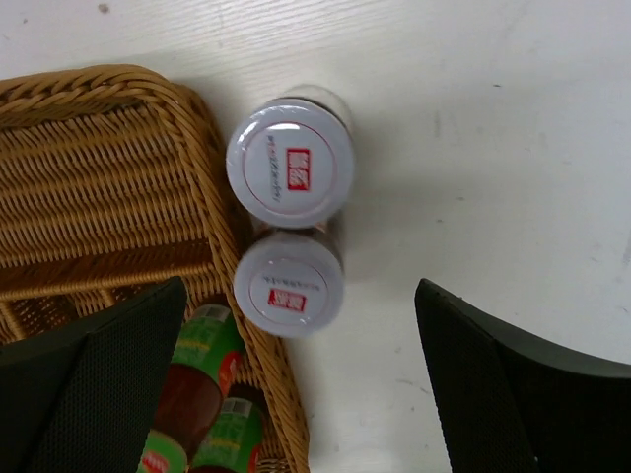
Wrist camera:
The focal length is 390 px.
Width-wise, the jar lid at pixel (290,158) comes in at 6.0 cm.
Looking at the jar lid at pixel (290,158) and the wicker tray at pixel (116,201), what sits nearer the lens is the jar lid.
